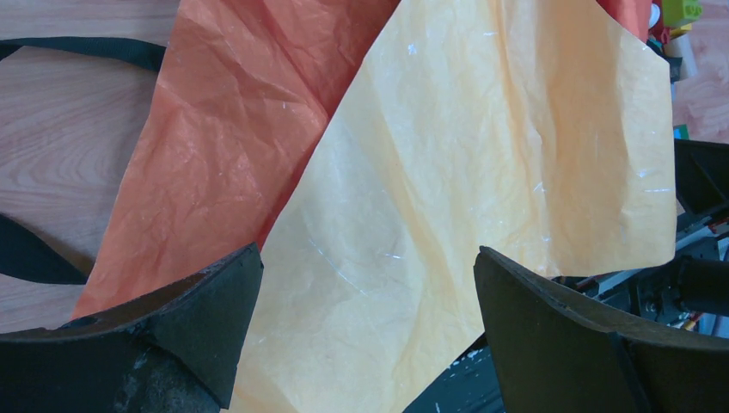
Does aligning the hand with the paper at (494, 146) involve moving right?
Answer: Yes.
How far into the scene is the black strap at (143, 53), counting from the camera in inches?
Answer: 7.8
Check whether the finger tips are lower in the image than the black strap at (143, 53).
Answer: Yes.
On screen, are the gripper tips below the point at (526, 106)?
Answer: Yes.
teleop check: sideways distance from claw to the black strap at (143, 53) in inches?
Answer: left by 4.8
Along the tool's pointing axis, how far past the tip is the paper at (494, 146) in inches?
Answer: 5.1
